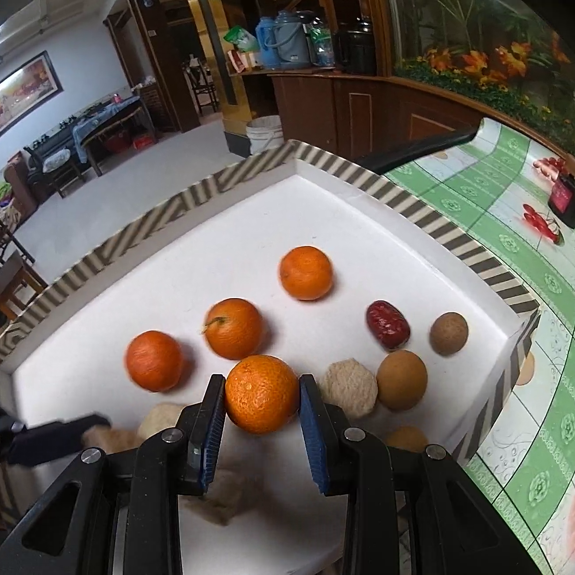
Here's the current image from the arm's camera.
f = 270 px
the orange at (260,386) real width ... 3 centimetres.
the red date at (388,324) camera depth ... 13 centimetres.
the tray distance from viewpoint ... 19 centimetres.
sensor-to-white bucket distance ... 143 centimetres.
